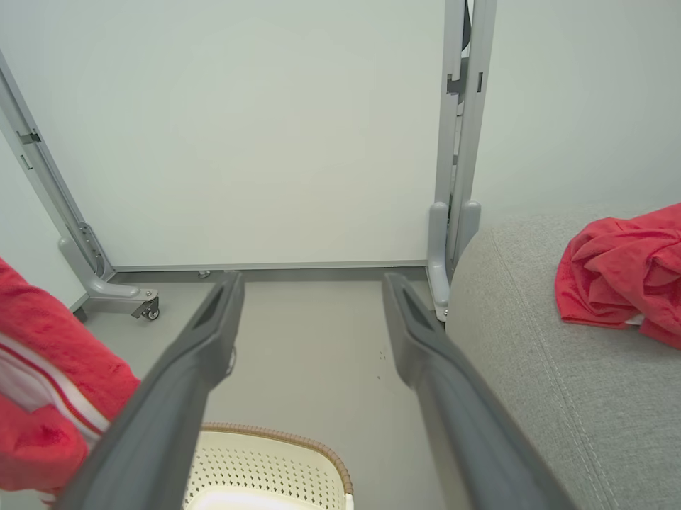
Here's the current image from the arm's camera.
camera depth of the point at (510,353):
378 mm.
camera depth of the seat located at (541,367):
337 mm.
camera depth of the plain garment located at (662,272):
266 mm.
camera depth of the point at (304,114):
781 mm.
